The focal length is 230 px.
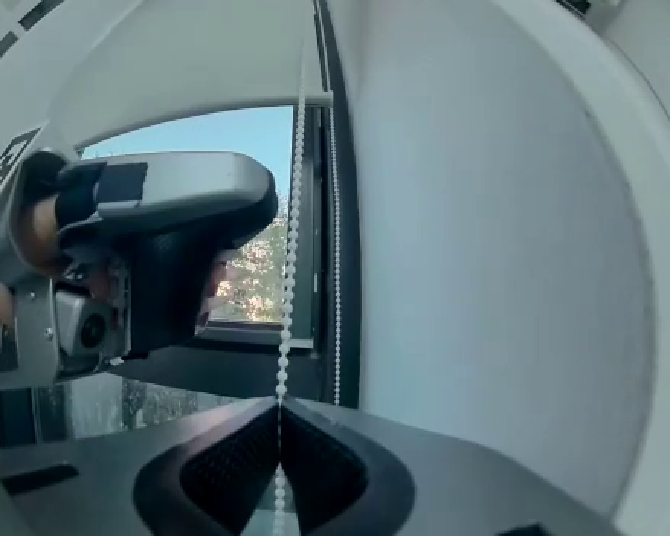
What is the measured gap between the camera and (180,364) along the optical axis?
243 mm

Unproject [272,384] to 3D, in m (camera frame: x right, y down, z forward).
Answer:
(-0.074, 0.145, 0.257)

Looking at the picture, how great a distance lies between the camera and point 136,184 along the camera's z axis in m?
0.068

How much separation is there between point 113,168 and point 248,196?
6.0 cm

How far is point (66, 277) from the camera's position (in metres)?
0.064

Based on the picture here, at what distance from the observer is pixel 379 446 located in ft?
0.200

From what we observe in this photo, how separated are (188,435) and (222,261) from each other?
0.297ft

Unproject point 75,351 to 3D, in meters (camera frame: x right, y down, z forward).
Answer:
(-0.110, 0.035, 0.056)

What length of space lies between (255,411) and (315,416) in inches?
0.98

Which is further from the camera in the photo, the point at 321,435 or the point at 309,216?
the point at 309,216

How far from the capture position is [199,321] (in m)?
0.116

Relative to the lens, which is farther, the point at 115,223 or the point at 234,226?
the point at 234,226

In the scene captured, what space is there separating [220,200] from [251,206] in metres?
0.014

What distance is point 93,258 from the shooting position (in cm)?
7.6

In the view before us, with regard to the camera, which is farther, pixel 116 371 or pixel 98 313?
pixel 116 371

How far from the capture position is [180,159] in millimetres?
77

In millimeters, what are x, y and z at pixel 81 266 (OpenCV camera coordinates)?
(-126, -4, 73)

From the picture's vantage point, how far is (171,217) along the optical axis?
7.8 centimetres

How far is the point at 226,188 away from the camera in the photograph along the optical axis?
0.084 meters

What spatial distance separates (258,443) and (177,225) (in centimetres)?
10.0

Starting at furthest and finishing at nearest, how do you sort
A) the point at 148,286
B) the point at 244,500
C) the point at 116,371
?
1. the point at 116,371
2. the point at 148,286
3. the point at 244,500

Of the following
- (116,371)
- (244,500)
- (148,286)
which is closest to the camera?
(244,500)
